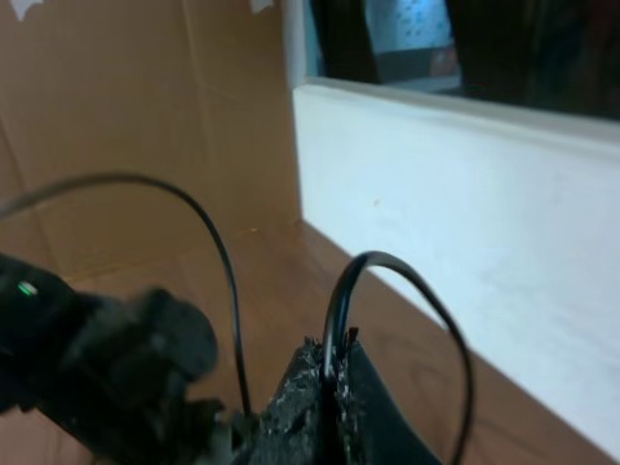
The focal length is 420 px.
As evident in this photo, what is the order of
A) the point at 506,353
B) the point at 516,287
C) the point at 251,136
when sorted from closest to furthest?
the point at 516,287 < the point at 506,353 < the point at 251,136

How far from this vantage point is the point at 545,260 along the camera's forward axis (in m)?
0.510

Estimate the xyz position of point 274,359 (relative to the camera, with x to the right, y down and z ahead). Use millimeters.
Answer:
(-57, 208, 688)

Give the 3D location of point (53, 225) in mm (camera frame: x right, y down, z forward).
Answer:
(-550, -15, 906)

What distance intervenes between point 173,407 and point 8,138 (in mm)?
749

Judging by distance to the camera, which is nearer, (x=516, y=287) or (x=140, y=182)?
(x=516, y=287)

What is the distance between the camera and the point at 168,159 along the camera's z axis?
0.960 metres

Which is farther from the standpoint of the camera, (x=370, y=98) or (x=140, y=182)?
(x=140, y=182)

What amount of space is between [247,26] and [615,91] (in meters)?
0.718

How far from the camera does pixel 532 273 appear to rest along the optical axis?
1.748ft

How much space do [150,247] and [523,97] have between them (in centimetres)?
84.9

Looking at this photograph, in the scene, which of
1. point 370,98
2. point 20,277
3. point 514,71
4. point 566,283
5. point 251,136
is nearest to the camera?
point 20,277

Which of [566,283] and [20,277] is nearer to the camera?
[20,277]

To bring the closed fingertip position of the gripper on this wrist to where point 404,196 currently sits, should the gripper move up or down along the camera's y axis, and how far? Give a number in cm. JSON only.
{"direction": "up", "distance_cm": 9.7}

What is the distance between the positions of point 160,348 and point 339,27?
0.908 m

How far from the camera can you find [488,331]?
0.633m

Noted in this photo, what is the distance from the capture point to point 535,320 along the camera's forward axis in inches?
21.59

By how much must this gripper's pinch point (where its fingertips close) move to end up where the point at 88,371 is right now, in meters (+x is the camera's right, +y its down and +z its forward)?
(-0.144, 0.055, 0.176)

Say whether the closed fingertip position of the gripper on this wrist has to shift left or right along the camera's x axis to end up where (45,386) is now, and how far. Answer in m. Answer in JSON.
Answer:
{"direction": "left", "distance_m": 0.168}

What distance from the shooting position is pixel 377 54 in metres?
0.880

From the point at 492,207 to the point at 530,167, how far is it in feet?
0.269

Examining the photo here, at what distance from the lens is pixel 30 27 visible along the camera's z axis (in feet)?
2.504

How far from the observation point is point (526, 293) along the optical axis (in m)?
0.552

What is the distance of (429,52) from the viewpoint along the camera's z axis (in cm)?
77.0

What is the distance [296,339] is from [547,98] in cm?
55.4

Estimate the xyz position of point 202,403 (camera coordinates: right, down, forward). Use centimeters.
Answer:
(-9.1, 14.5, 35.5)

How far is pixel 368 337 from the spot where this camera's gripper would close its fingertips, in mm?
648
